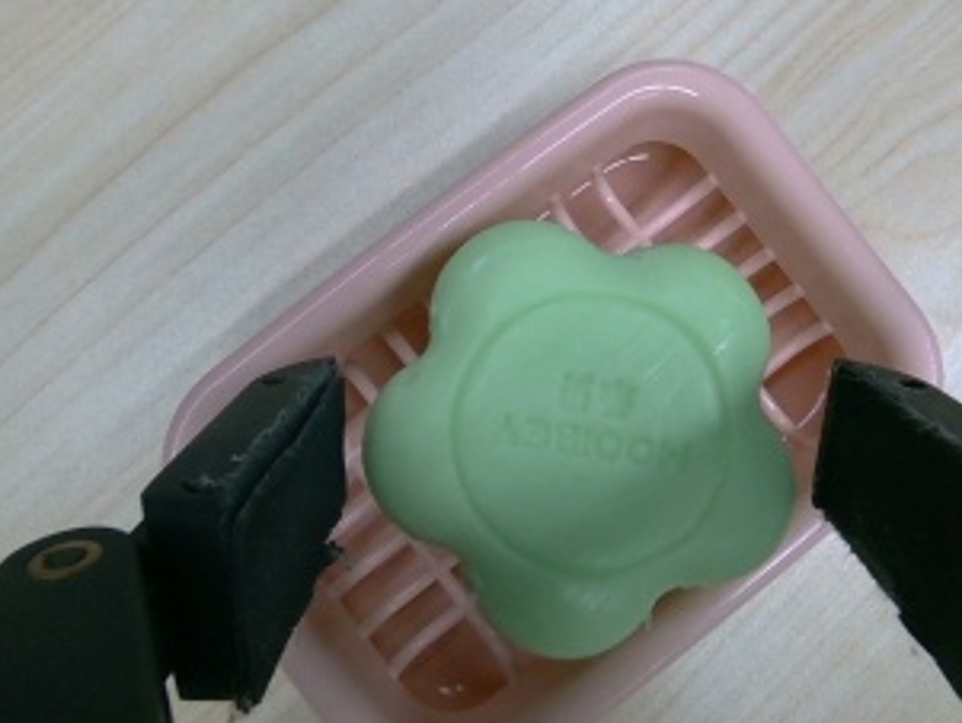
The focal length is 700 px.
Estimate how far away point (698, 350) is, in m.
0.099
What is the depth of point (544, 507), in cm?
9.7
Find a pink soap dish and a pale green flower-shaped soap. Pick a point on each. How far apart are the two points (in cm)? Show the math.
Pink soap dish: at (659, 164), depth ≈ 13.8 cm
Pale green flower-shaped soap: at (573, 449), depth ≈ 9.7 cm
Difference across the image ≈ 5.5 cm
Depth difference = 13.8 − 9.7 = 4.1 cm
Total distance = √(difference across the image² + depth difference²) = √(5.5² + 4.1²) = 6.9 cm
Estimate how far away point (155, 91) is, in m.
0.149
